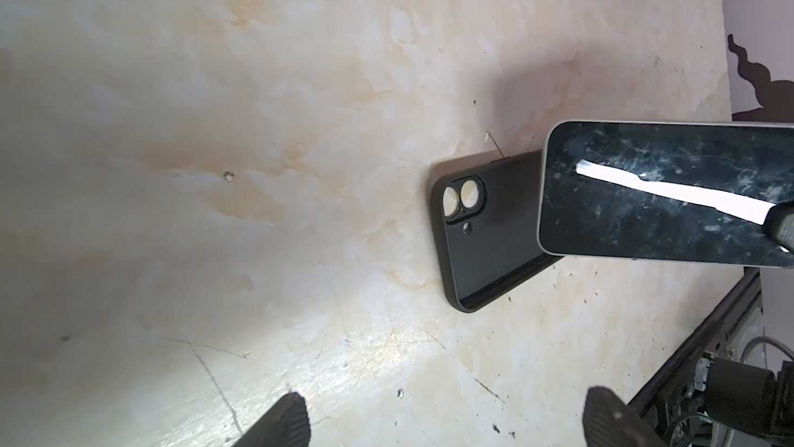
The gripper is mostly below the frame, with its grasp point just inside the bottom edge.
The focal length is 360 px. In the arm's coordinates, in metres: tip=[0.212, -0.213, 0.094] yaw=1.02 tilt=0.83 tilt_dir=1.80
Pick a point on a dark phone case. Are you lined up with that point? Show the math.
Dark phone case: pixel (487, 259)
Going straight down, the gripper lands at: (323, 344)
Gap right in the picture ~ 0.099 m
Gap up in the picture ~ 0.032 m
Picture right, in the arm's axes = (cos(yaw), sin(yaw)) = (cos(1.02), sin(1.02)) = (0.523, 0.852)
Picture up, in the arm's axes = (-sin(yaw), cos(yaw)) = (-0.852, 0.523)
Move = gap right * picture right + gap up * picture up = 0.099 * (0.523, 0.852) + 0.032 * (-0.852, 0.523) = (0.025, 0.101) m
New position = tip + move = (0.212, -0.213) + (0.025, 0.101) = (0.237, -0.112) m
Distance to move = sqrt(0.025**2 + 0.101**2) = 0.104 m
Lined up (within 0.02 m)? 0.104 >= 0.02, so no
